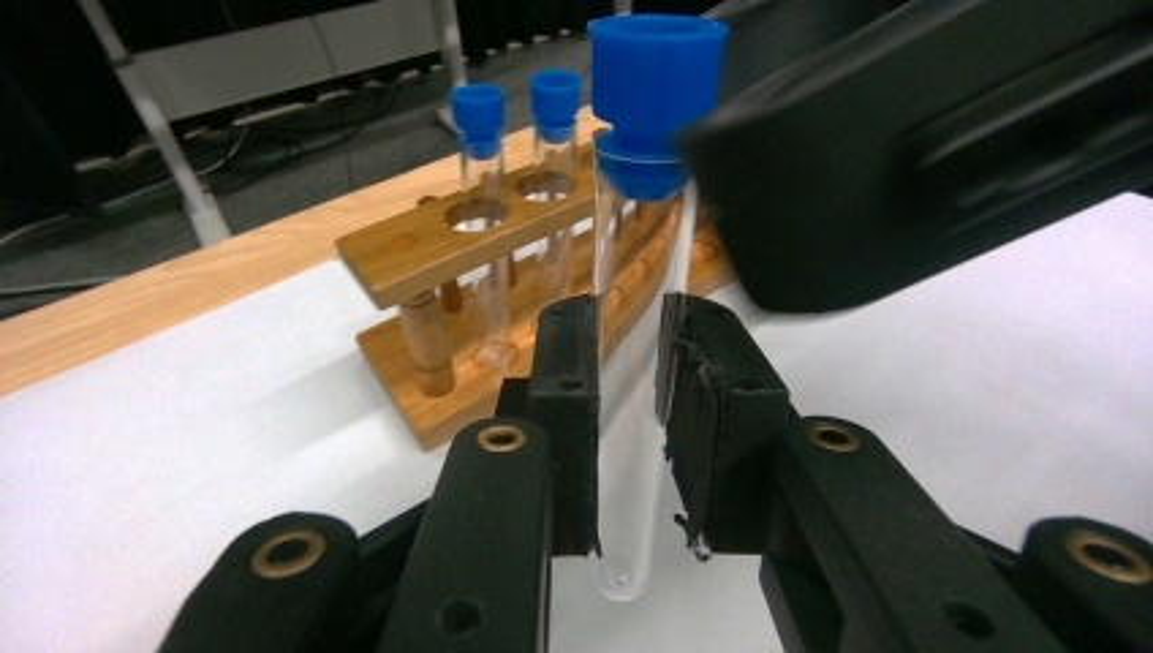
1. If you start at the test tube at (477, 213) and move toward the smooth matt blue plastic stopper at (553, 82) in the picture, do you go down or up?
Up.
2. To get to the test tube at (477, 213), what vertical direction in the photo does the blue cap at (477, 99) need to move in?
Down.
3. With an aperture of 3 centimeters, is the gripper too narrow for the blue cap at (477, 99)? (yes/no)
No.
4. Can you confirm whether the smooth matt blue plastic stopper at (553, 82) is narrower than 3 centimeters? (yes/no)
Yes.
